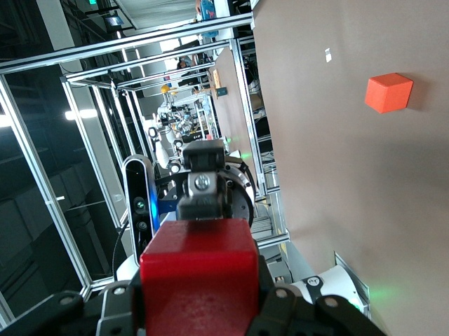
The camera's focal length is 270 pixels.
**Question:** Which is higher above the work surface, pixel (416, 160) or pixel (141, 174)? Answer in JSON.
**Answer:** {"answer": "pixel (141, 174)"}

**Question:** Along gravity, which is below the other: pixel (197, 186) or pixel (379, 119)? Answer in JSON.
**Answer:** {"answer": "pixel (379, 119)"}

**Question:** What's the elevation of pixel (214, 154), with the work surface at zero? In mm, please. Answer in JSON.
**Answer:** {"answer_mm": 359}

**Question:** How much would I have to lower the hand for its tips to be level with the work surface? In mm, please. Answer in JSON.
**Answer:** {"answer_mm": 381}

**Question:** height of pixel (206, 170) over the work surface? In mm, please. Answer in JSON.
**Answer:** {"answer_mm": 368}

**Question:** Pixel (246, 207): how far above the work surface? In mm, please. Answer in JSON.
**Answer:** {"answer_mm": 335}

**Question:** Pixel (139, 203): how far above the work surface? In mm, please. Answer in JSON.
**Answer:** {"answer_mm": 448}

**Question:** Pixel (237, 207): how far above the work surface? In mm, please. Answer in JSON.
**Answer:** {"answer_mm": 345}

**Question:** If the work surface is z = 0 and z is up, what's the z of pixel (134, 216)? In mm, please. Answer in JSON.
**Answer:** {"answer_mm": 457}

